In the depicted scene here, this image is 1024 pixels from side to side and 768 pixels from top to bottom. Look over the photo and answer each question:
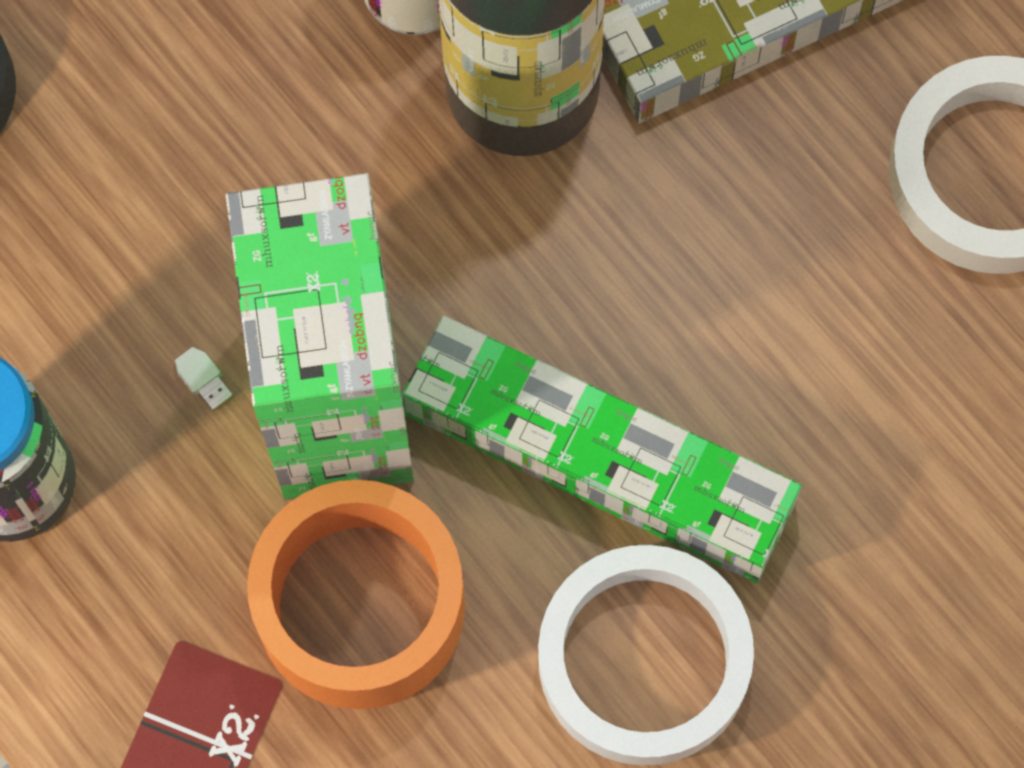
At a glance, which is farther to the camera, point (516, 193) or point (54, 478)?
point (516, 193)

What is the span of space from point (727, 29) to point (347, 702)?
0.373 meters

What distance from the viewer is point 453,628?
1349 millimetres

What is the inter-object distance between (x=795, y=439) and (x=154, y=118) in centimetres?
35.1

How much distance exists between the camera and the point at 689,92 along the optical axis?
1455 mm

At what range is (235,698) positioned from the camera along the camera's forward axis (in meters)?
1.383

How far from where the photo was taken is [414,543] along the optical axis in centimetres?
139.7

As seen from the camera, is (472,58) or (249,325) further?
(472,58)

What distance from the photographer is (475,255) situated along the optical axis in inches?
56.86

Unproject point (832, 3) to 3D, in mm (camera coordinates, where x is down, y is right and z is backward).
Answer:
(-184, 155, -1448)

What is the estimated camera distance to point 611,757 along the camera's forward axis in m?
1.369

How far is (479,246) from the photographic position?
1.445 metres

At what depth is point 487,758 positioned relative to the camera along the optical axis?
1.376m

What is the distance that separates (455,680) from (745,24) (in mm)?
346

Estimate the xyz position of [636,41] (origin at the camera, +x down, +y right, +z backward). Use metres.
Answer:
(-0.166, 0.060, -1.443)

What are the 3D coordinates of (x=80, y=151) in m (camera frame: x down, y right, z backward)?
(-0.114, -0.211, -1.461)

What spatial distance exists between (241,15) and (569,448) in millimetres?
286

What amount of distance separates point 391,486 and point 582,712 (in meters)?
0.135

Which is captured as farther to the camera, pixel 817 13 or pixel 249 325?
pixel 817 13

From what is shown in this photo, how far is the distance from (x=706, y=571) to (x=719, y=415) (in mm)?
85

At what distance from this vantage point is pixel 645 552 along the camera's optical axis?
54.24 inches

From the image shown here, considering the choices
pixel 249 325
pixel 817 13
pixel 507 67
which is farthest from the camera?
pixel 817 13

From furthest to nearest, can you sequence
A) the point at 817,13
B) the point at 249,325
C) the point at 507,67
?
1. the point at 817,13
2. the point at 507,67
3. the point at 249,325
